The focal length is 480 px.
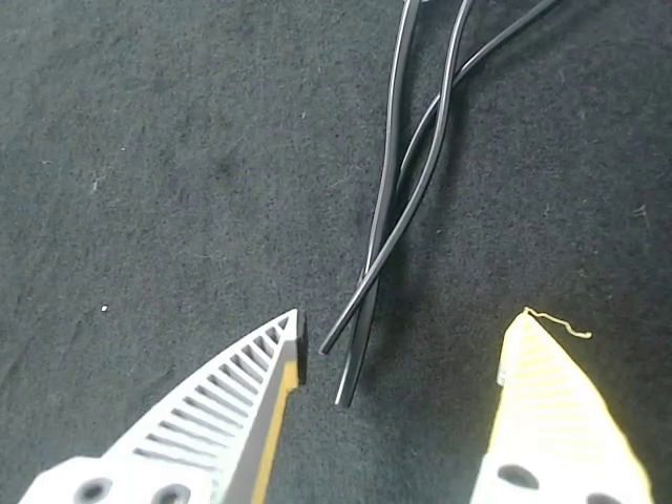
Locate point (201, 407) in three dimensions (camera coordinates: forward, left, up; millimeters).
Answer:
(93, 24, -31)

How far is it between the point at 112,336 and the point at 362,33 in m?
0.145

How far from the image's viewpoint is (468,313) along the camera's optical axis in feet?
0.468

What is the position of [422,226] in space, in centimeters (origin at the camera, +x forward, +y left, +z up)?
(15.2, -3.1, 0.6)

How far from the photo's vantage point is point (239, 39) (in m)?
0.191

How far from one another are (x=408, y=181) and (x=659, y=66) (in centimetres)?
8.0

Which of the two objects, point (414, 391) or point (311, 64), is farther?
point (311, 64)

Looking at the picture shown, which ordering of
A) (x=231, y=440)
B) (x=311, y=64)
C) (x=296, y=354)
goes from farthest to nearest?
(x=311, y=64) > (x=296, y=354) > (x=231, y=440)

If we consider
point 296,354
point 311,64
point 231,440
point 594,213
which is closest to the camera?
point 231,440

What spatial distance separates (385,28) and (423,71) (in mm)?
23

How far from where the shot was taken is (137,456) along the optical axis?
0.081m

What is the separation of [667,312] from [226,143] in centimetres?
15.1

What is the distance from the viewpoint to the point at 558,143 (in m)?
0.145

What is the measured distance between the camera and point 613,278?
5.25 inches

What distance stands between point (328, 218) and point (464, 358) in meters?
0.062

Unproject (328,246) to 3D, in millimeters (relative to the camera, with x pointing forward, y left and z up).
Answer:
(161, -1, 0)

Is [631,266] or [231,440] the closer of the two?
[231,440]

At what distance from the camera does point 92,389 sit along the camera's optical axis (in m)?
0.176

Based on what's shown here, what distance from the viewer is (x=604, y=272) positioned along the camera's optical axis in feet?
0.441

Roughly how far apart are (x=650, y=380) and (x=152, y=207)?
0.171m

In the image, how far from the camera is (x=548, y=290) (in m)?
0.138

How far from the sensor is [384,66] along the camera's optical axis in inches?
6.63

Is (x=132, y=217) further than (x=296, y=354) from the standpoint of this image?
Yes
